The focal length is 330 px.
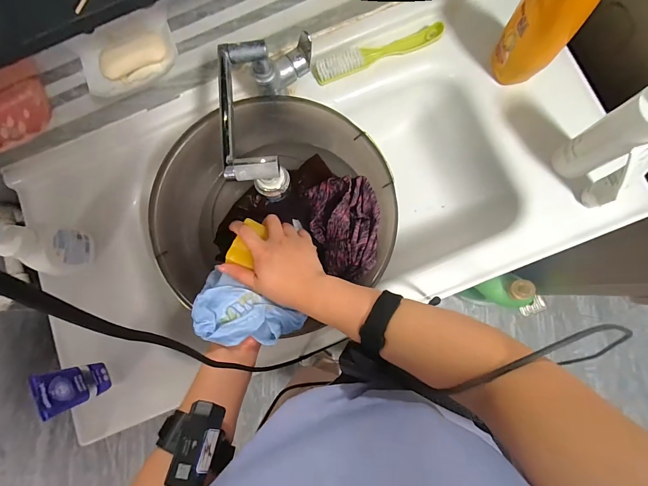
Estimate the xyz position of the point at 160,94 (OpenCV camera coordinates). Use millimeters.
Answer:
(-293, -266, 600)

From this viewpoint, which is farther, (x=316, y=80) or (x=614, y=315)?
(x=614, y=315)

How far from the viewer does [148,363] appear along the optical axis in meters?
0.584

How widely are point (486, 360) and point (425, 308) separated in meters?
0.065

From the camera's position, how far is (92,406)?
1.731ft

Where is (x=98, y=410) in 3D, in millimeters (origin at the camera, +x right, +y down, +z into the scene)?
(-360, 268, 533)

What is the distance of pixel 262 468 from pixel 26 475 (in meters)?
0.612

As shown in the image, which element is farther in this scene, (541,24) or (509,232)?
(509,232)

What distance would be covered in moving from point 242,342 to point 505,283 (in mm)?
928

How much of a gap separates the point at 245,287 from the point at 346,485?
0.813ft

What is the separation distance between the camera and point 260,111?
0.557 m

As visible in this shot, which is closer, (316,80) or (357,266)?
(357,266)

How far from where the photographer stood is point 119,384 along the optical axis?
0.551 meters

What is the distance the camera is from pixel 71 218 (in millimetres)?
620

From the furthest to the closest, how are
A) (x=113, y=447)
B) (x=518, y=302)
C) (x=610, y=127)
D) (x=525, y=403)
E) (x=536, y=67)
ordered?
(x=518, y=302)
(x=113, y=447)
(x=536, y=67)
(x=610, y=127)
(x=525, y=403)

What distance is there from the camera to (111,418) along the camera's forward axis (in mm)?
548

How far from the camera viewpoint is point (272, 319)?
1.363ft

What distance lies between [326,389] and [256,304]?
133 millimetres

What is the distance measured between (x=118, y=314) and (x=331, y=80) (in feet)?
1.855

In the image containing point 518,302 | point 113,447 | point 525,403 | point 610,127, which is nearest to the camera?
point 525,403

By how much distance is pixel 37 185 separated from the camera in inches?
24.73

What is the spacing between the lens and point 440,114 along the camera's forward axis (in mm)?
652

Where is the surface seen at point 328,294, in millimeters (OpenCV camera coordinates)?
(5, 57, 372)
